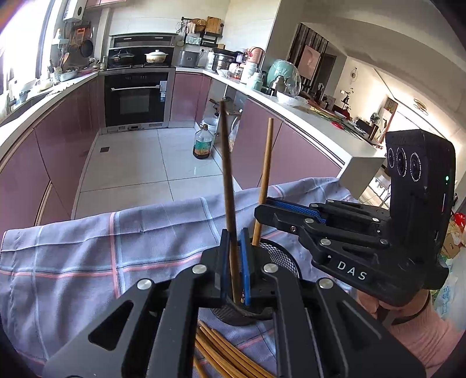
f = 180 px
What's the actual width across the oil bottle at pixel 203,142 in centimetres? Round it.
17

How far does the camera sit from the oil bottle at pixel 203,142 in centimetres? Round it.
164

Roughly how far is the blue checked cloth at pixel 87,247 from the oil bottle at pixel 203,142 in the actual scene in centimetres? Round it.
154

